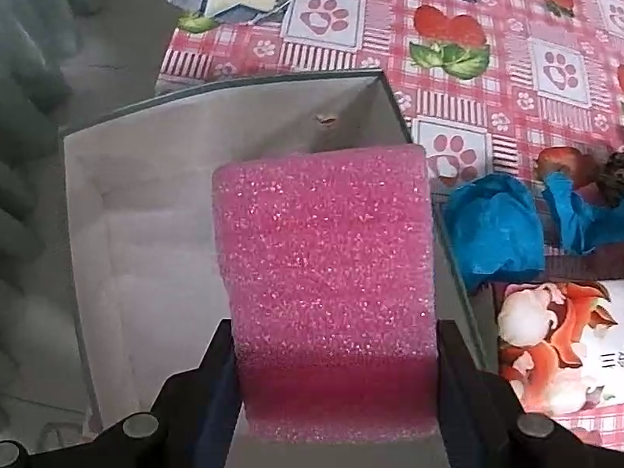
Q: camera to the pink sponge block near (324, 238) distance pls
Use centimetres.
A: Roughly 10 cm from the viewpoint.
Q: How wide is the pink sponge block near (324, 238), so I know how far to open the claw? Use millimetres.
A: Maybe 45 mm.
